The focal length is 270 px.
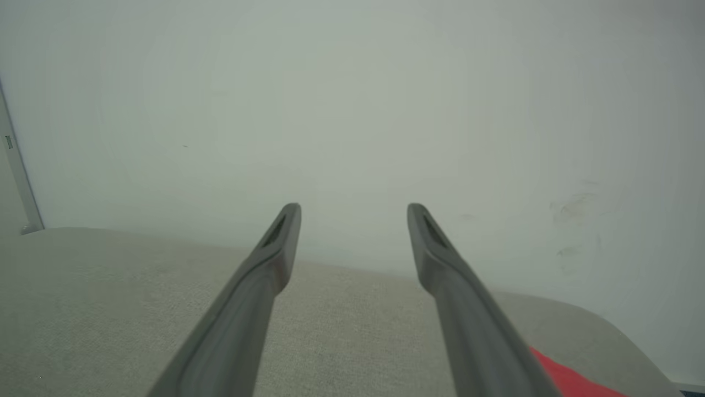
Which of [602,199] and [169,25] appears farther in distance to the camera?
[169,25]

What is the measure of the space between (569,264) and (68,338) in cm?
80.5

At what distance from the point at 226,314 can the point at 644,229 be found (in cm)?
73.3

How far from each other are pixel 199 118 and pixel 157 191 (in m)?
0.240

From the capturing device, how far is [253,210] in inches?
25.49

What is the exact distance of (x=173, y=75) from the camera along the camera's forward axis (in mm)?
596

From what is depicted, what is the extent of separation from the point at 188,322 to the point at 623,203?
743mm

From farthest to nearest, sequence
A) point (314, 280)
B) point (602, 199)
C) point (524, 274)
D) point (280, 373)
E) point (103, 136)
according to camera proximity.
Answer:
point (103, 136) > point (524, 274) > point (602, 199) > point (314, 280) > point (280, 373)

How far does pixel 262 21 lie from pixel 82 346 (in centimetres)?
58.2

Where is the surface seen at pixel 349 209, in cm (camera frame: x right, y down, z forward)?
(-0.3, 3.1, 59.9)

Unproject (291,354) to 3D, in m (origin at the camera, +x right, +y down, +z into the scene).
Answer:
(-0.064, 0.171, 0.284)

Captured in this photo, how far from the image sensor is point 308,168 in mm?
592

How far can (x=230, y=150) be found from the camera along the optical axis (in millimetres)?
618

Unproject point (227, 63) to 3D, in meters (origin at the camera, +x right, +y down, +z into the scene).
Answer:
(-0.261, -0.279, 0.565)

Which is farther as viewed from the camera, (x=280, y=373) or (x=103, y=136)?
(x=103, y=136)

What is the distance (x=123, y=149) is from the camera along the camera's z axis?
0.680 meters

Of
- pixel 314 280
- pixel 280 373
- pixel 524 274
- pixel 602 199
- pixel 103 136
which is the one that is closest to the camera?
pixel 280 373

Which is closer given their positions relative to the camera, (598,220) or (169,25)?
(598,220)

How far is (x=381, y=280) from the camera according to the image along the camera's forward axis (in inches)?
17.19

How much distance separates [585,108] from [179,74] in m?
0.819

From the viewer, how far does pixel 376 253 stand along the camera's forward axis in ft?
2.013

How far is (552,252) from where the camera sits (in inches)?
21.13

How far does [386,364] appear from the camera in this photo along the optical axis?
281 millimetres
